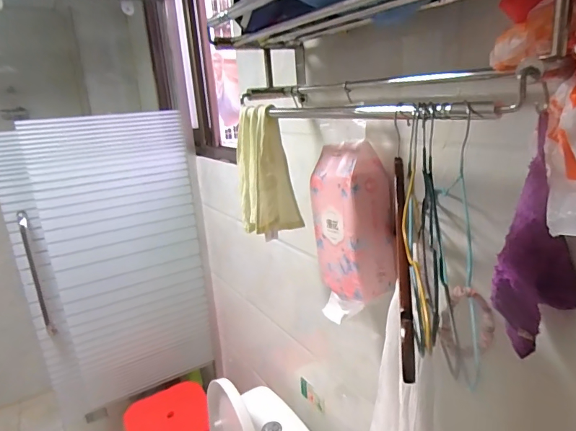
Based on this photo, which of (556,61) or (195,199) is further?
(195,199)

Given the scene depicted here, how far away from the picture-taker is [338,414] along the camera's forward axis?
0.945 metres

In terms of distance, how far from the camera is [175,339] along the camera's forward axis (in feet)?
4.809

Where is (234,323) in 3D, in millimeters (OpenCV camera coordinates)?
(-182, 368, 1361)

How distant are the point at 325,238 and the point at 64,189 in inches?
34.60

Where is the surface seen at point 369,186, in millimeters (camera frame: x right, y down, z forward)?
(129, -46, 633)

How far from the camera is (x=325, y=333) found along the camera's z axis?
95.0cm

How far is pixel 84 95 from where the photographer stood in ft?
4.943

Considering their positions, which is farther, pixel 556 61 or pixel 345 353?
pixel 345 353

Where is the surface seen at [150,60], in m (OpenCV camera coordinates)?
(-0.482, -0.546, 1.411)

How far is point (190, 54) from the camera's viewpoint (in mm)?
1187

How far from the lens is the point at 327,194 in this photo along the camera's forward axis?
0.672 m

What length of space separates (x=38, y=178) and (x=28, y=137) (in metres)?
0.110

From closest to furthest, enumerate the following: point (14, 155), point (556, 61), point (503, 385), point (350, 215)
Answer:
point (556, 61)
point (350, 215)
point (503, 385)
point (14, 155)

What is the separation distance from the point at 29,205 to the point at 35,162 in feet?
0.383

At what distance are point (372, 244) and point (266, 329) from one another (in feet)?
2.195

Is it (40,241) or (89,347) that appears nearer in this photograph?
(40,241)

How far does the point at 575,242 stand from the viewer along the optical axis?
19.03 inches

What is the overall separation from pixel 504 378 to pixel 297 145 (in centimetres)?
57.0

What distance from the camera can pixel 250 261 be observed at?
114.5 centimetres

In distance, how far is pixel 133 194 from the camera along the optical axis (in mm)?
1411

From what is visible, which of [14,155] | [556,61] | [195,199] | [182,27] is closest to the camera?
[556,61]

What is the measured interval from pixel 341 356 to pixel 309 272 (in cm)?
21.6
